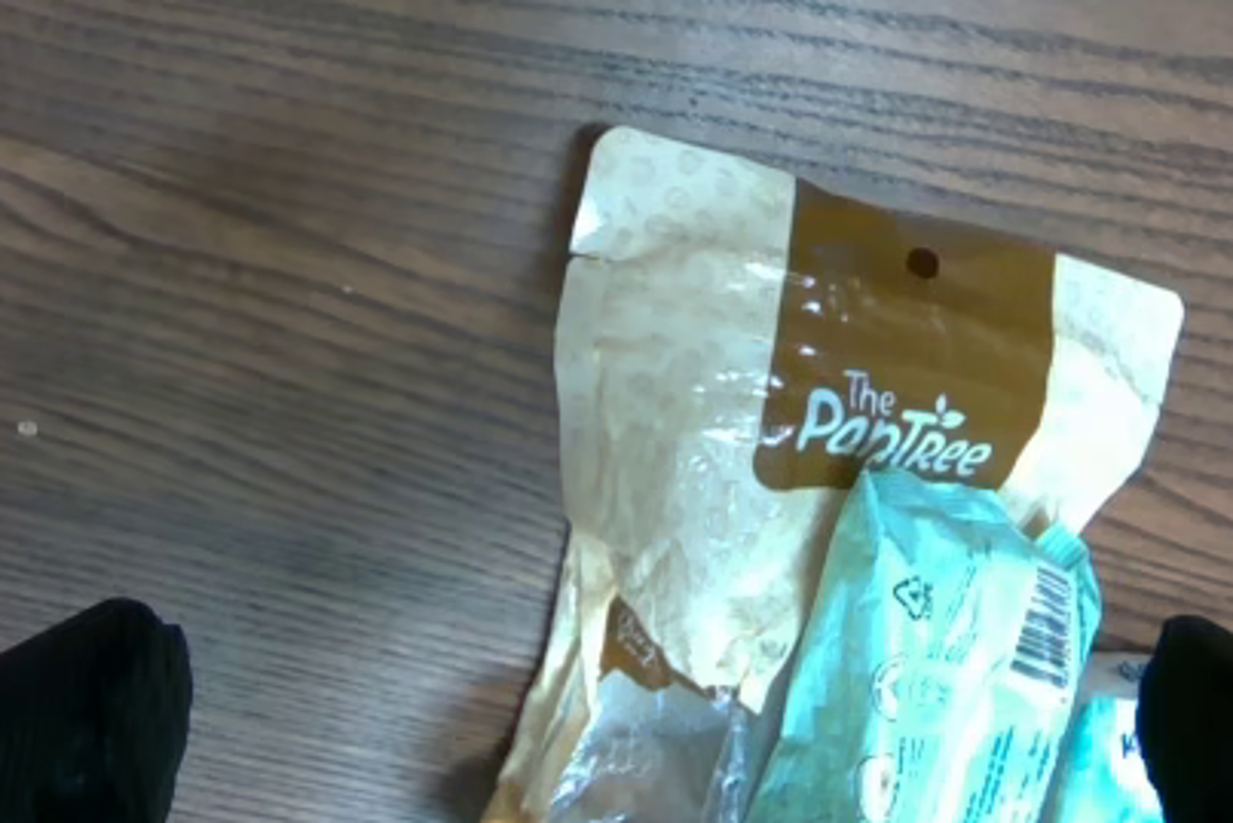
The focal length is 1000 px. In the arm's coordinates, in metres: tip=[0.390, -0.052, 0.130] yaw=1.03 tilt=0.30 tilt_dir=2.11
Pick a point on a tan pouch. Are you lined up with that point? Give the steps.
Tan pouch: at (812, 335)
Spot straight below the gripper: (572, 375)
Error right in the image ~ 0.049 m
Error up in the image ~ 0.008 m
Image right, in the arm's axes = (cos(yaw), sin(yaw)) = (cos(1.03), sin(1.03)) = (0.515, 0.857)
Image up, in the arm's axes = (-sin(yaw), cos(yaw)) = (-0.857, 0.515)
Move = error right * image right + error up * image up = 0.049 * (0.515, 0.857) + 0.008 * (-0.857, 0.515) = (0.018, 0.046) m
Goal = tip + move = (0.390, -0.052) + (0.018, 0.046) = (0.408, -0.006) m
Distance to move = sqrt(0.018**2 + 0.046**2) = 0.049 m
Lined up (within 0.02 m)? 0.049 >= 0.02, so no
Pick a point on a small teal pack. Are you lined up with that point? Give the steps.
Small teal pack: at (953, 625)
Spot straight below the gripper: (572, 375)
Error right in the image ~ 0.075 m
Error up in the image ~ -0.049 m
Image right, in the arm's axes = (cos(yaw), sin(yaw)) = (cos(1.03), sin(1.03)) = (0.515, 0.857)
Image up, in the arm's axes = (-sin(yaw), cos(yaw)) = (-0.857, 0.515)
Move = error right * image right + error up * image up = 0.075 * (0.515, 0.857) + (-0.049) * (-0.857, 0.515) = (0.081, 0.039) m
Goal = tip + move = (0.390, -0.052) + (0.081, 0.039) = (0.471, -0.013) m
Distance to move = sqrt(0.081**2 + 0.039**2) = 0.090 m
Lined up (within 0.02 m)? 0.090 >= 0.02, so no
